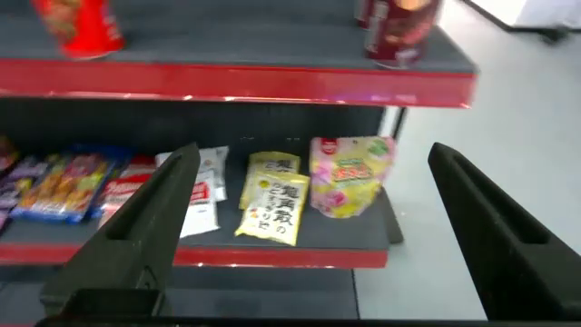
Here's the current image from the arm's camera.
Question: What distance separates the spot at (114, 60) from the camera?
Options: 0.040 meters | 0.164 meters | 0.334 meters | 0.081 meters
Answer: 0.334 meters

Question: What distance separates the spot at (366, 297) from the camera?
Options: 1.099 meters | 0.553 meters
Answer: 1.099 meters

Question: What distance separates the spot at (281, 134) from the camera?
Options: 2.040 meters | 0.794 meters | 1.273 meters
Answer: 0.794 meters

